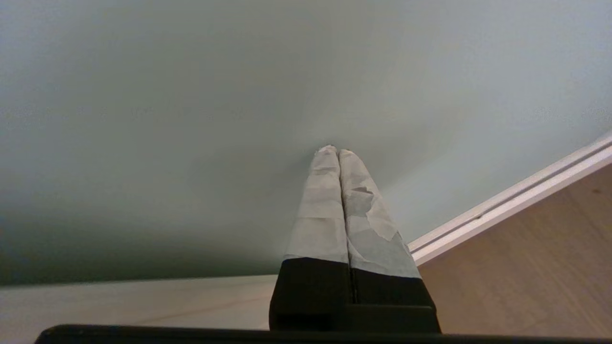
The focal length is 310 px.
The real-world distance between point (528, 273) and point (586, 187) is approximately 28.0 cm.
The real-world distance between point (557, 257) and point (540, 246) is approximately 4.3 cm.
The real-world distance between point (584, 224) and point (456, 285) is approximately 35.6 cm.
